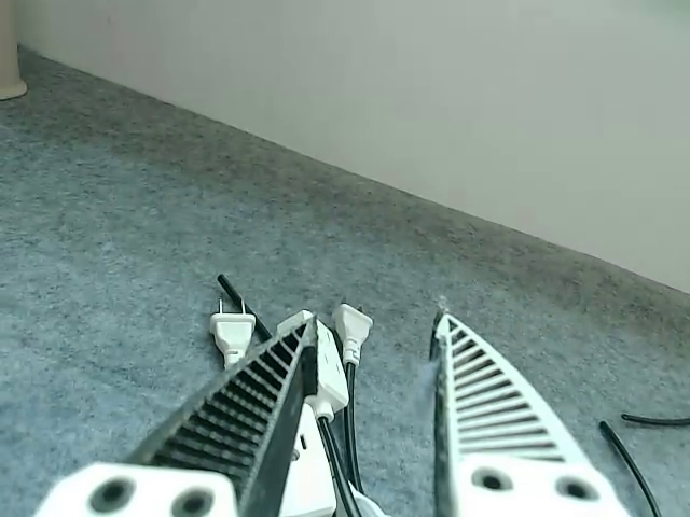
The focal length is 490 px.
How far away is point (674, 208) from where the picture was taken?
1.373 ft

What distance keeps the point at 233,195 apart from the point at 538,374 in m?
0.244

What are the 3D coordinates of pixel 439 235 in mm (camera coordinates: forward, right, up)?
(407, 79, 22)

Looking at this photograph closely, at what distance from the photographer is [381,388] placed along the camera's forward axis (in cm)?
26.0

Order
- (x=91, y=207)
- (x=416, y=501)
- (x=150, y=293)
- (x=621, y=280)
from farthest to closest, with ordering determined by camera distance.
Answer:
(x=621, y=280) > (x=91, y=207) > (x=150, y=293) > (x=416, y=501)

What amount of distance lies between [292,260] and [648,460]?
9.46 inches

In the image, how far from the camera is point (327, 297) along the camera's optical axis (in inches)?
12.02

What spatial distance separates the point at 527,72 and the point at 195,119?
0.933ft

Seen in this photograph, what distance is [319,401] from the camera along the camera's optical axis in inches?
8.64

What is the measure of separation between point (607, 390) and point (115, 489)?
0.318 m

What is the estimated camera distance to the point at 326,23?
39.0 cm

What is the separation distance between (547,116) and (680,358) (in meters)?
0.212

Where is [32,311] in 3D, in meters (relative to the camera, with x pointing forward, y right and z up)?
(0.236, -0.150, -0.024)

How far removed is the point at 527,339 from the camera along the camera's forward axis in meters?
0.332

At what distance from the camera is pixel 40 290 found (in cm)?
24.6

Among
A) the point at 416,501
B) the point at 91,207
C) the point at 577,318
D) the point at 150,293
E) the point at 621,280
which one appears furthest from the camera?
the point at 621,280

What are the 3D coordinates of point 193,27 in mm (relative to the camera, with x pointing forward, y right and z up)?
(416, -128, 199)

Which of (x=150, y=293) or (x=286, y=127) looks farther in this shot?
(x=286, y=127)

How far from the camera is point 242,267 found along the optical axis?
30.3 cm

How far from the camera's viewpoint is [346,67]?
408 millimetres

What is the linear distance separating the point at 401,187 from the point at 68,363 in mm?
319

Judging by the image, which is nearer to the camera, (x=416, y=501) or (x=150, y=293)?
(x=416, y=501)

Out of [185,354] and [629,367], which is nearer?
[185,354]
